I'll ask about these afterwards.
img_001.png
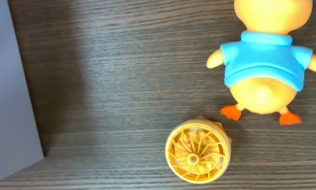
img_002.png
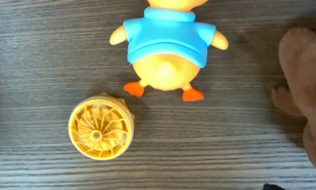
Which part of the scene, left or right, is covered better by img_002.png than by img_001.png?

right

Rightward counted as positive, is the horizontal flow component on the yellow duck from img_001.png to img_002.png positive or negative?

negative

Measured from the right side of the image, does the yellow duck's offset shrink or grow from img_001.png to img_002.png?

grow

